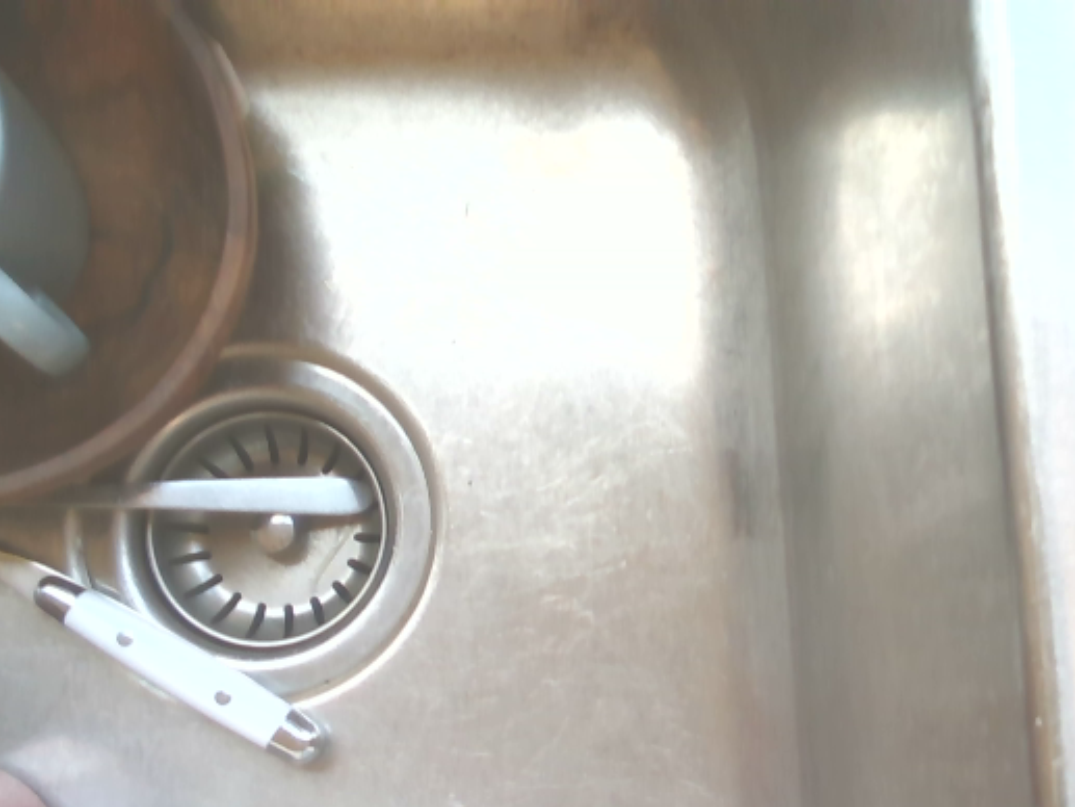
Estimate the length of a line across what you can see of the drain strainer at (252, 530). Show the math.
Physical span ≈ 7.7 cm
Opposite edges: (148, 530), (385, 530)
Span in the image = 385 − 148 = 237 px
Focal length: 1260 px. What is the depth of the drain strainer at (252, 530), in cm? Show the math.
Depth = focal length × physical span ÷ span in the image = 1260 × 7.7 ÷ 237 = 40.9 cm
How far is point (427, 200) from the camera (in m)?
0.416
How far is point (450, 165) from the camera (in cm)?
41.8
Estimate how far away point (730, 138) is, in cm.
41.0
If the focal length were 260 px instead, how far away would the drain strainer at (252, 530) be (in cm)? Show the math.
Depth = focal length × physical span ÷ span in the image = 260 × 7.7 ÷ 237 = 8.4 cm
